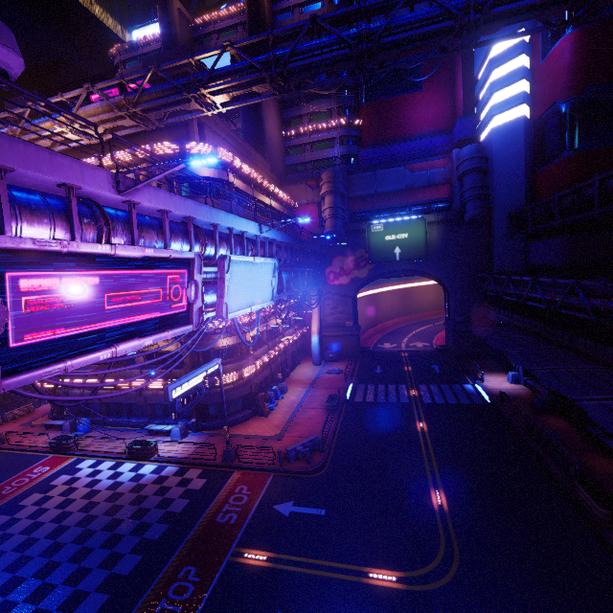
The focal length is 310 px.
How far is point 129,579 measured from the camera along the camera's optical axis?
13.4 metres

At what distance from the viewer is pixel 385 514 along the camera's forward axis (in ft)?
51.5

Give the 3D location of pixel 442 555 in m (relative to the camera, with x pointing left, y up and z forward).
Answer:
(-5.87, -10.76, 13.27)

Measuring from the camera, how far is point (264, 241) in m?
22.0

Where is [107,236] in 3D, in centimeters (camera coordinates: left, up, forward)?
(582, 206, 898)

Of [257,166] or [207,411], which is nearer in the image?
[207,411]

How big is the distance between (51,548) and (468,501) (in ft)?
70.5

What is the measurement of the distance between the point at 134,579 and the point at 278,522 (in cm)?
657

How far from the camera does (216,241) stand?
14.5 meters

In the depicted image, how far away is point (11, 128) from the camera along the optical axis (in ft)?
71.8

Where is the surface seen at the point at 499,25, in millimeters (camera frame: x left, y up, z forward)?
(-9549, 13908, 15164)

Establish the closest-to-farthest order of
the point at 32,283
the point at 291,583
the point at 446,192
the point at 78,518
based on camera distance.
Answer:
the point at 32,283 < the point at 291,583 < the point at 78,518 < the point at 446,192

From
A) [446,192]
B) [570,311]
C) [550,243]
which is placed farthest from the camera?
[446,192]

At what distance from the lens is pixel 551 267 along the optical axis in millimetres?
29562

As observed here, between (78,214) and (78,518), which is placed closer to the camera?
(78,214)

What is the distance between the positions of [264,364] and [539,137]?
37482mm

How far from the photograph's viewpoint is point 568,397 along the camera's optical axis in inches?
564

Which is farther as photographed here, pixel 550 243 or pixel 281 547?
pixel 550 243

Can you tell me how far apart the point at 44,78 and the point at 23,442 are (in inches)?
3565

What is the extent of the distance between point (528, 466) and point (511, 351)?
7.36 m

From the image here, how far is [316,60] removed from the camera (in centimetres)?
1647

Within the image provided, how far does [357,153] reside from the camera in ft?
166

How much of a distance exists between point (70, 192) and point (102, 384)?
577 centimetres
